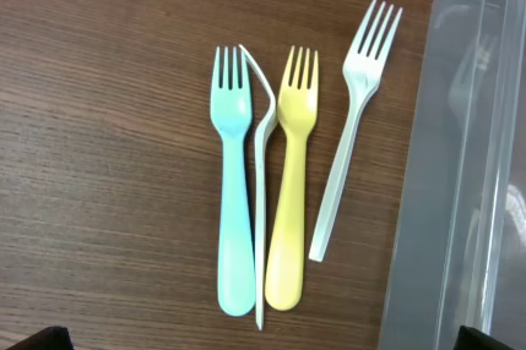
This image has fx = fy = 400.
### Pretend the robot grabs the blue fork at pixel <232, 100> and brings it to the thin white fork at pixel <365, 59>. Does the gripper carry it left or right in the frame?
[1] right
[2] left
[1] right

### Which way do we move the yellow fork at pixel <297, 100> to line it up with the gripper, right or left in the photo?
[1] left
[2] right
[1] left

